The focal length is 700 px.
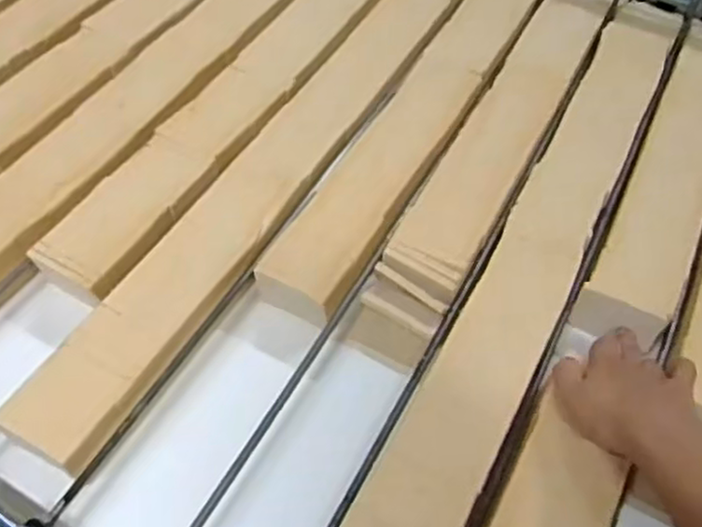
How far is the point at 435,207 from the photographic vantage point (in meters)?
0.665

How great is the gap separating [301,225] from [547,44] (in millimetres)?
378

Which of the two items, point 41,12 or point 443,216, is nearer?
point 443,216

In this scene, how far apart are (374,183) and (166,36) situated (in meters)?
0.332

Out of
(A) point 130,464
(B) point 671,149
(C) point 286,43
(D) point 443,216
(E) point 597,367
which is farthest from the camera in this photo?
(C) point 286,43

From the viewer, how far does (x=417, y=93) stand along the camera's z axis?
30.07 inches

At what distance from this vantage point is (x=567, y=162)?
2.306 ft

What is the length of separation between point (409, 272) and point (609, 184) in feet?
0.740

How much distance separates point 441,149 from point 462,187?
5.7cm

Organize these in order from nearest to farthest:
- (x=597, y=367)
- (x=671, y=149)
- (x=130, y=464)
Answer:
(x=597, y=367) → (x=130, y=464) → (x=671, y=149)

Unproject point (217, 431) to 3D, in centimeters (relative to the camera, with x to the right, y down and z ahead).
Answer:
(-11.7, 14.8, 61.8)

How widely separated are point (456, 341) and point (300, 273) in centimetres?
15.3

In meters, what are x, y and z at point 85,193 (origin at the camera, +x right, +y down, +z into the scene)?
(-0.260, -0.069, 0.690)

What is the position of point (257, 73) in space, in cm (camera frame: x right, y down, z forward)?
(-10.6, -21.5, 78.8)

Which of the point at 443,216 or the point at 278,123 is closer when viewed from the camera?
the point at 443,216

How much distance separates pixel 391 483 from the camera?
1.709ft

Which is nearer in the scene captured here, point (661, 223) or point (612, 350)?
point (612, 350)

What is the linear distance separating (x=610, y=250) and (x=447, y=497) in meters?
0.286

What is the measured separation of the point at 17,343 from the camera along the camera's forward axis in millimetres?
650

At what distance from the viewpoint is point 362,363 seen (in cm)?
62.9

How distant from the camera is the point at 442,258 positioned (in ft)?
2.090

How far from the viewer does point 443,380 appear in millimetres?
571

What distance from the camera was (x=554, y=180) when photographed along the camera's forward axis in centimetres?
68.7
